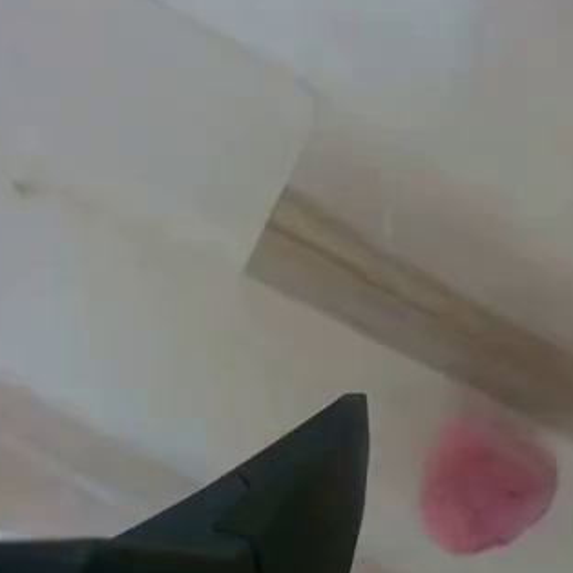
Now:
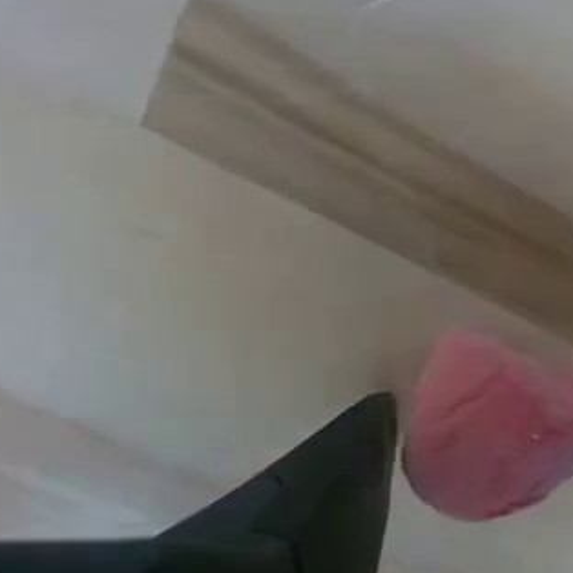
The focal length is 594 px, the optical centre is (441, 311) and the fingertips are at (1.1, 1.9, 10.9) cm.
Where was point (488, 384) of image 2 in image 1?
[476, 454]
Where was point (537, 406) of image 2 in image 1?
[512, 471]
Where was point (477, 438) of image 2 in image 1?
[464, 493]
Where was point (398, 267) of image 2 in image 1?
[414, 368]
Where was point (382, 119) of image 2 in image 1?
[409, 270]
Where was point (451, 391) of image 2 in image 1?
[447, 457]
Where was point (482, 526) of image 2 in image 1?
[466, 559]
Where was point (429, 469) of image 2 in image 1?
[430, 515]
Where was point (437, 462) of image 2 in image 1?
[436, 510]
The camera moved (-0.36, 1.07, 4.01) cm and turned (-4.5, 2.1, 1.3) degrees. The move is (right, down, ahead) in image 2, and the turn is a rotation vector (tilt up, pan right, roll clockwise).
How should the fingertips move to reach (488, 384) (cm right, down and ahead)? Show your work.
Match in image 1: (476, 454)
Lens distortion: small
Corrected for the turn = (476, 454) rotated by (4.5, -2.1, -1.3) degrees = (456, 405)
Shift in x = 456 - 488 = -32 px
Pixels from centre = 456 - 441 = 15 px
Depth = (focal length * move right - pixels from centre * move ahead) / shift = (594 * (-0.36) - 15 * 4.01) / (-32) = (-213.84 - 60.15) / (-32) = -273.99 / (-32) = 8.6 cm
Right of the camera = (x - centre x) * depth / focal length = (488 - 441) * 8.6 / 594 = 0.7 cm
Down from the camera = (y - centre y) * depth / focal length = (384 - 311) * 8.6 / 594 = 1.1 cm
Offset = (right, down, depth) - fingertips = (0.7, 1.1, 8.6) - (1.1, 1.9, 10.9) = (-0.4, -0.8, -2.3) cm
Is that point where the fingertips would close? maybe
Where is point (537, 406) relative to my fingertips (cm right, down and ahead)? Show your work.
Match in image 1: (512, 471)
Lens distortion: small
Corrected for the turn = (512, 471) rotated by (4.5, -2.1, -1.3) degrees = (492, 420)
Shift in x = 492 - 537 = -45 px
Pixels from centre = 492 - 441 = 51 px
Depth = (focal length * move right - pixels from centre * move ahead) / shift = (594 * (-0.36) - 51 * 4.01) / (-45) = (-213.84 - 204.51) / (-45) = -418.35 / (-45) = 9.3 cm
Right of the camera = (x - centre x) * depth / focal length = (537 - 441) * 9.3 / 594 = 1.5 cm
Down from the camera = (y - centre y) * depth / focal length = (406 - 311) * 9.3 / 594 = 1.5 cm
Offset = (right, down, depth) - fingertips = (1.5, 1.5, 9.3) - (1.1, 1.9, 10.9) = (0.4, -0.4, -1.6) cm
Is that point where the fingertips would close? yes
